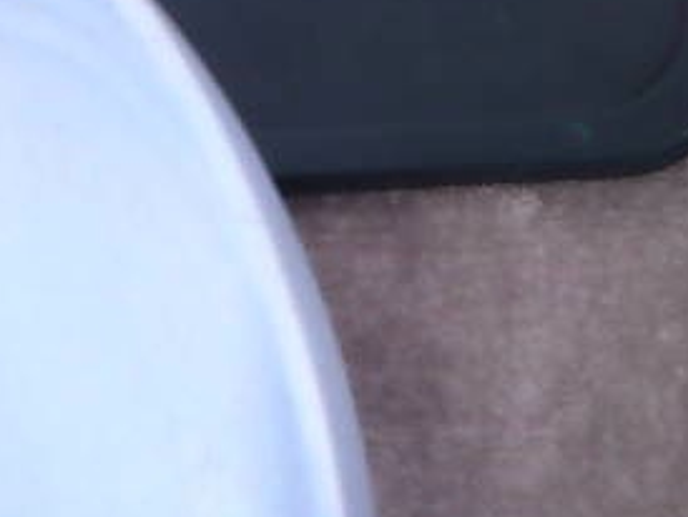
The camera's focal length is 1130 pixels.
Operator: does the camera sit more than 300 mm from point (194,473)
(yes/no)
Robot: no
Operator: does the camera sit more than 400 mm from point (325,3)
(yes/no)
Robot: no
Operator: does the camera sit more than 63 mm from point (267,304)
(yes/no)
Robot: yes
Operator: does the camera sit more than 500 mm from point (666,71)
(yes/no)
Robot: no
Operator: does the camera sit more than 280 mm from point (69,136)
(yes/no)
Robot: no
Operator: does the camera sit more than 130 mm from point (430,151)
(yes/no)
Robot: yes
